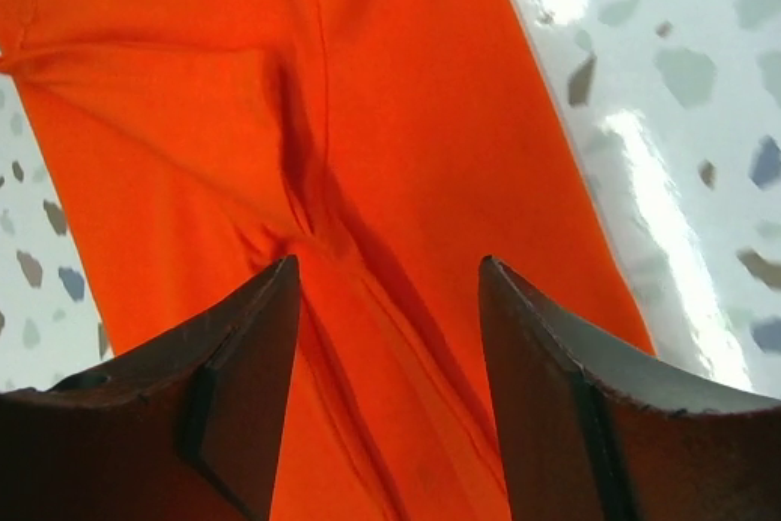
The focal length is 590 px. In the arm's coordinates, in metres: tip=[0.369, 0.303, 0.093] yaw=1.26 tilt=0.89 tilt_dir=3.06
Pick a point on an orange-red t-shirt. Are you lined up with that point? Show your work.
Orange-red t-shirt: at (246, 57)
Going straight down, the gripper lands at: (443, 247)
Error right in the image ≈ -0.074 m
Error up in the image ≈ 0.072 m
Image right, in the arm's axes = (cos(yaw), sin(yaw)) = (cos(1.26), sin(1.26)) = (0.306, 0.952)
Image up, in the arm's axes = (-sin(yaw), cos(yaw)) = (-0.952, 0.306)
Move = error right · image right + error up · image up = -0.074 · (0.306, 0.952) + 0.072 · (-0.952, 0.306) = (-0.091, -0.048) m
Target = tip + move = (0.369, 0.303) + (-0.091, -0.048) = (0.278, 0.255) m
Length of the move = √((-0.091)² + (-0.048)²) = 0.103 m
Lined up (within 0.02 m)? 0.103 ≥ 0.02, so no
